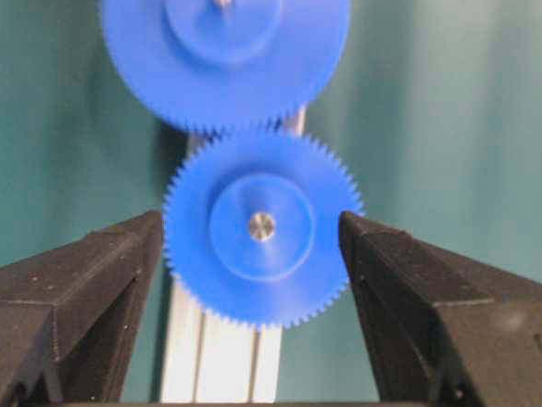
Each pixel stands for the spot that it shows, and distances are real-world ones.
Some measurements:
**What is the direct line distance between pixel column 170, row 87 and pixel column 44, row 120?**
113mm.

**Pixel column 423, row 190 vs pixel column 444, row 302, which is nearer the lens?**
Pixel column 444, row 302.

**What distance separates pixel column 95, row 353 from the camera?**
130mm.

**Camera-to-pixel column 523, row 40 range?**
346mm.

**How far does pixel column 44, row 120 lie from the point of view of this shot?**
345mm.

